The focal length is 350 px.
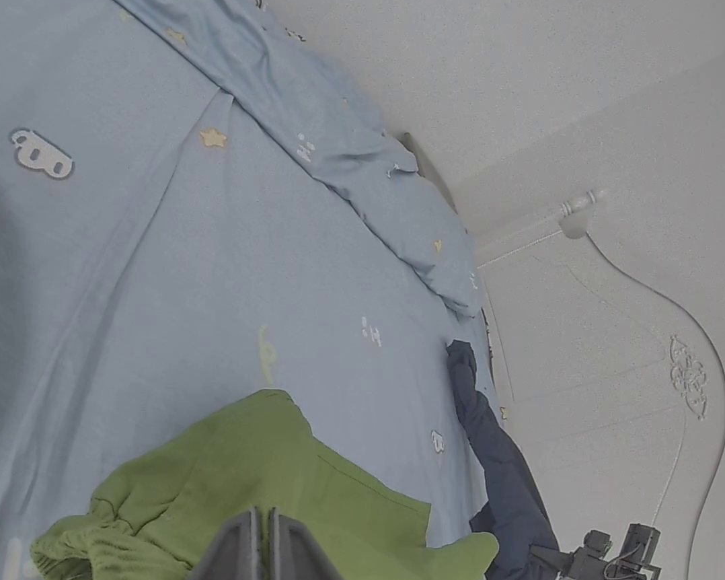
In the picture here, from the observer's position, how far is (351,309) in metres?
0.443

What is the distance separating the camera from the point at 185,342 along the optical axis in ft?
0.713

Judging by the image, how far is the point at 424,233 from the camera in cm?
71.9

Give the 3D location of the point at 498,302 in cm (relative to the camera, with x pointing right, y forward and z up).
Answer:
(48.0, 124.8, -3.6)

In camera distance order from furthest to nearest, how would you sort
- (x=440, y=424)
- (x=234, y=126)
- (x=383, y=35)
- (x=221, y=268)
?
(x=383, y=35)
(x=440, y=424)
(x=234, y=126)
(x=221, y=268)

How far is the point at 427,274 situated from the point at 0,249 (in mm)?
708

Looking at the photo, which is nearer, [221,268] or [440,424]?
[221,268]

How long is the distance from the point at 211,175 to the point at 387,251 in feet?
1.277

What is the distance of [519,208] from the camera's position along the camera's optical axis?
4.818ft

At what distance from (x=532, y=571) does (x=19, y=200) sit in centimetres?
73.1

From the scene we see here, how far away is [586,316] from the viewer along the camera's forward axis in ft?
3.406

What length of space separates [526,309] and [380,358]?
886 millimetres

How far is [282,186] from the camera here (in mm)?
422

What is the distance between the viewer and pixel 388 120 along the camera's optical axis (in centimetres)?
150.2

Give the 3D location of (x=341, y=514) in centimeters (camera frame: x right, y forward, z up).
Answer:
(-0.9, 27.1, -19.5)

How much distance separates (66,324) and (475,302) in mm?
883

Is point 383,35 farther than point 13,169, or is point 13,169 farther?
point 383,35

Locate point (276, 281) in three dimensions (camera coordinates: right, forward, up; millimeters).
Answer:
(-83, 333, 9)

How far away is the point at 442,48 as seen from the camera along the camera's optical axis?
1.301 meters

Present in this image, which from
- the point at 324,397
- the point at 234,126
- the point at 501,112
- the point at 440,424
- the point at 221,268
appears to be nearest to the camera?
the point at 221,268

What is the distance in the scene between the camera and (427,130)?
61.65 inches

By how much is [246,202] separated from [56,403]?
267mm

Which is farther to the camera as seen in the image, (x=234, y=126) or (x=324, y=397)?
(x=234, y=126)
